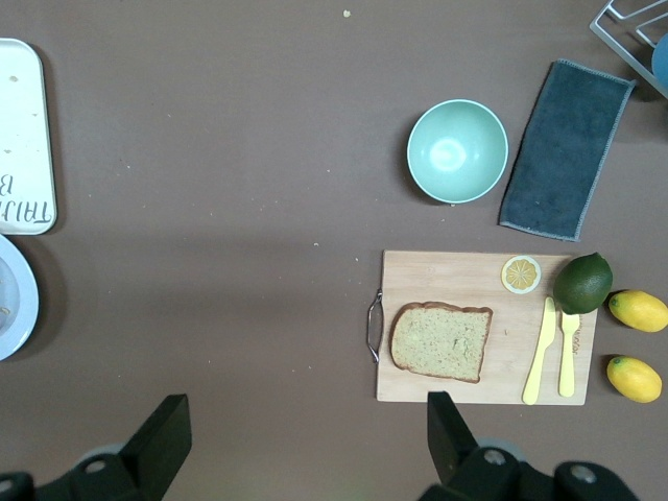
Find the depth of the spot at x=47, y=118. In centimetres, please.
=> 56.5 cm
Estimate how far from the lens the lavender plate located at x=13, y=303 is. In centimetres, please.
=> 58.4 cm
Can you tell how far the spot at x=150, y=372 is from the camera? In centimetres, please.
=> 62.5 cm
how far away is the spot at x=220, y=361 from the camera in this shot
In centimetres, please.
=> 62.3 cm
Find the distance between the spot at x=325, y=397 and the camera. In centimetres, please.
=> 63.3 cm
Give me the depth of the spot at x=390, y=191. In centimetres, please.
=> 58.5 cm
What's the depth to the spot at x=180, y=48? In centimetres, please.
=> 55.2 cm
